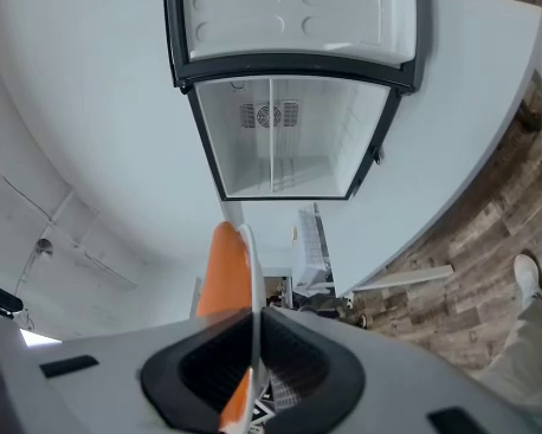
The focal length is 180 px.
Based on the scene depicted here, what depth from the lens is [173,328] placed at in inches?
2.76

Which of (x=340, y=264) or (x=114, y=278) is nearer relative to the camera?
(x=340, y=264)

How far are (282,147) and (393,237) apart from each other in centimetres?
49.4

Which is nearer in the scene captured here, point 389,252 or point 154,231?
point 389,252

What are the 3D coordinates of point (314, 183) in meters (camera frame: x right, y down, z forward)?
(0.155, -0.119, 0.630)

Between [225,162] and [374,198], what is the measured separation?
1.529 ft

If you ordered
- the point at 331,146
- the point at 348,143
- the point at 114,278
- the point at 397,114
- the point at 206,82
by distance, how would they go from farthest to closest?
the point at 114,278 > the point at 331,146 > the point at 348,143 > the point at 397,114 > the point at 206,82

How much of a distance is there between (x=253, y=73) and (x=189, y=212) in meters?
1.502

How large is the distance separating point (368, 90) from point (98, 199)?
7.138 feet

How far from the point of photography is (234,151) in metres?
0.652

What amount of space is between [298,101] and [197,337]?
644 mm

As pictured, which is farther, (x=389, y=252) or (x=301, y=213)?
(x=301, y=213)

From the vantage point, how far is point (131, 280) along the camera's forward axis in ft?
7.083

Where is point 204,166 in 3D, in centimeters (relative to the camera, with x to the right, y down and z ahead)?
(-45.8, -35.7, 116.1)

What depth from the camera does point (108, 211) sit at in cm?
147.9

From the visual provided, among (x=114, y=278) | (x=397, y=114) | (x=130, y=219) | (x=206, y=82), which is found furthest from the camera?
(x=114, y=278)

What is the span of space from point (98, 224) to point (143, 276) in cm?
114.0

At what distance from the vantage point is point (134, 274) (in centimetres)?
223.0

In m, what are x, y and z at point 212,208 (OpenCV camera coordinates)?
(-0.521, -0.077, 1.536)

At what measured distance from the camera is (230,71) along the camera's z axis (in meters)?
0.251

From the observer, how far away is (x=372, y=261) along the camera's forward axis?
1.652ft

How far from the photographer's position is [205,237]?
192.5 centimetres

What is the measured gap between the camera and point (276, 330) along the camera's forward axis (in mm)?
92
